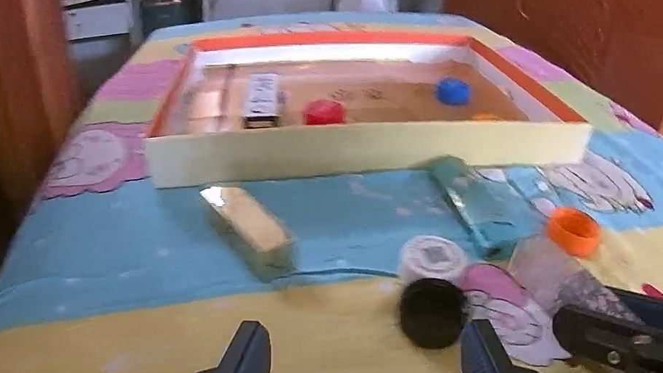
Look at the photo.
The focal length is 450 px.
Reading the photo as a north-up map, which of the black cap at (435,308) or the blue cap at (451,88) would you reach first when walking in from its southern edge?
the black cap
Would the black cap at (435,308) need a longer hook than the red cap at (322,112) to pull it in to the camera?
no
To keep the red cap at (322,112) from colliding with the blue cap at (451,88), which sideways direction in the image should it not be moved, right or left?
right
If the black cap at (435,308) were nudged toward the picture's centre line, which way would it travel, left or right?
left
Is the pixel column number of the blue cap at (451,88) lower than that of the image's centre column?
no
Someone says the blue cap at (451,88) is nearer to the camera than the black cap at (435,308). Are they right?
no
